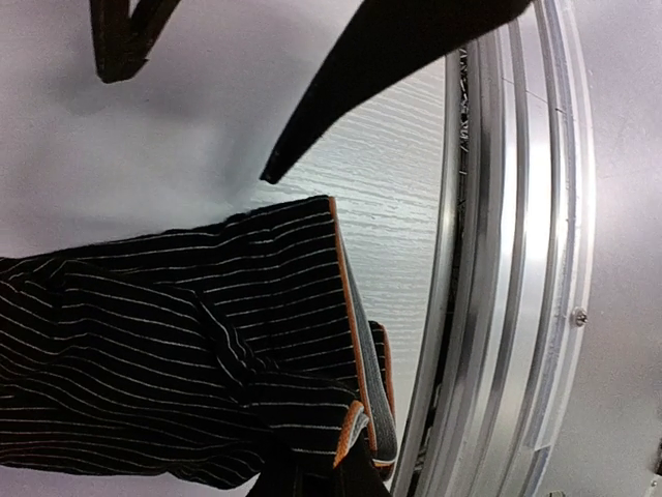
[request] Estimate how far the underwear near (156, 331) lies from the spot at (369, 281) in the physical scene. In cm, please.
[reply] 8.5 cm
[request] What's the distance to the metal rail near (517, 260) from the camera position, in cm?
[reply] 15.6 cm
[request] Is the underwear near (156, 331) less than 20 cm away from where the picture was taken? True or false?
[reply] true
[request] Compared to the spot at (305, 377), how much farther from the lens is the spot at (131, 212), in cm?
[reply] 3.2 cm
[request] Distance of the spot at (369, 281) from the lens, in cm?
[reply] 14.5 cm
[request] Judging by depth only, is the spot at (282, 392) nearer to the viewer than the spot at (421, 223)? True or false?
[reply] true
[request] Relative to the camera, is the spot at (432, 347) nearer than the spot at (58, 389)? True or false?
[reply] false
